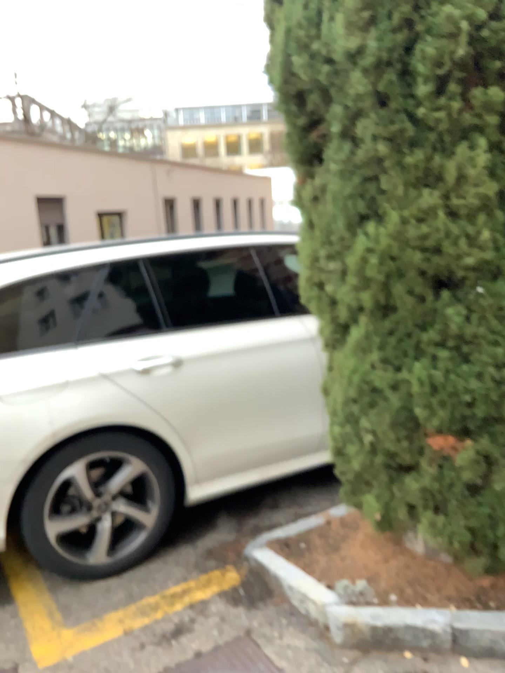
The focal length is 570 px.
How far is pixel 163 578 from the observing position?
2459 mm

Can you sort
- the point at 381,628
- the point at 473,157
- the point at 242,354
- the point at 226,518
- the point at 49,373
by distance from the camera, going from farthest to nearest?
the point at 226,518 → the point at 242,354 → the point at 49,373 → the point at 381,628 → the point at 473,157

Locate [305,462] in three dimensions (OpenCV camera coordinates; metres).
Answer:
(0.27, 0.68, 2.91)

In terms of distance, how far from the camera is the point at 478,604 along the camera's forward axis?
1999mm

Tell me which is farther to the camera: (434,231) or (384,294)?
(384,294)

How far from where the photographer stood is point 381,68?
1584 mm

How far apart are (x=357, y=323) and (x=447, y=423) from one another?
430 millimetres

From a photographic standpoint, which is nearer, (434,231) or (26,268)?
(434,231)

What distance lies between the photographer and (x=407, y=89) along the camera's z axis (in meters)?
1.56

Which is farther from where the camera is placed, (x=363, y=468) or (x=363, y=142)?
(x=363, y=468)

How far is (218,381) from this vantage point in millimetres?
2645

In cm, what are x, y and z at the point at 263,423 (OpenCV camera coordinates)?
(6, 46, 278)

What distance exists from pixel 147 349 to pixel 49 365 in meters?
0.42

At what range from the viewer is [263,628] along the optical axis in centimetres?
208

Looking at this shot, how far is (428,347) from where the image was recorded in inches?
69.1

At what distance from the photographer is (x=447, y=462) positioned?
1.88 meters

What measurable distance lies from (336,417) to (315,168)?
3.00ft

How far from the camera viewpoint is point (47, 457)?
2330 millimetres

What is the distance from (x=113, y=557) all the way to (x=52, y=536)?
294 millimetres

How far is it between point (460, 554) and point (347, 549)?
0.53 metres

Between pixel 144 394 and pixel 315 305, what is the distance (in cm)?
88

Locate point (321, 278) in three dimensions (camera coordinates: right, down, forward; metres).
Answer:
(0.25, -0.18, 2.06)

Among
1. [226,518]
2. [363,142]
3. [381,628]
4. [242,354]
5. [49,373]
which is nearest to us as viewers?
[363,142]
